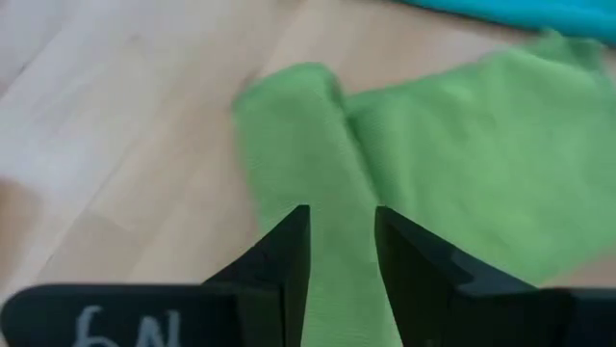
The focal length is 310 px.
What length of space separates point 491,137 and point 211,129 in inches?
6.81

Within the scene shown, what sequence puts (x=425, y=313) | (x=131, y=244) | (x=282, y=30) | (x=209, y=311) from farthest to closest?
(x=282, y=30)
(x=131, y=244)
(x=425, y=313)
(x=209, y=311)

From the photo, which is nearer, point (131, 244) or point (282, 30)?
point (131, 244)

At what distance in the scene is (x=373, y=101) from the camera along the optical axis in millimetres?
192

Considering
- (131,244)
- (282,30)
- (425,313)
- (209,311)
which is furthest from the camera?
(282,30)

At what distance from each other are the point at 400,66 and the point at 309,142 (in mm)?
83

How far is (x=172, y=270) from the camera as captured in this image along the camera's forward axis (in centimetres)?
16.9

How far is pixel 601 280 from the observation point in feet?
0.575

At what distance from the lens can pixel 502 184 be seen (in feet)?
0.608

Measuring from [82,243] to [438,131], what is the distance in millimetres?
216

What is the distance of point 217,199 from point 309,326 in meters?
0.085

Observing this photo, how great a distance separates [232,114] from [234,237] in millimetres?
75

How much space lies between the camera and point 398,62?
0.206 metres

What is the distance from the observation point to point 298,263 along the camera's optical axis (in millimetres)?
79

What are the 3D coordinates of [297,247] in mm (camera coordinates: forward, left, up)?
(76, 2, -18)

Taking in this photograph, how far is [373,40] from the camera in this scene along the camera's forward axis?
0.687ft

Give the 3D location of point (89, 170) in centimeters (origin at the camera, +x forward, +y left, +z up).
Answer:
(18.0, 12.7, 0.3)

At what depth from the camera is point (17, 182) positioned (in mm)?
176

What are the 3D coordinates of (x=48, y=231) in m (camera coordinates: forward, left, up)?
(0.170, 0.144, -0.032)

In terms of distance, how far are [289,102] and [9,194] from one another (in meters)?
0.167

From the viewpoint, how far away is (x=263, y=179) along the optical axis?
0.596ft

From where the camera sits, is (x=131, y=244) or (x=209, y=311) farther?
(x=131, y=244)
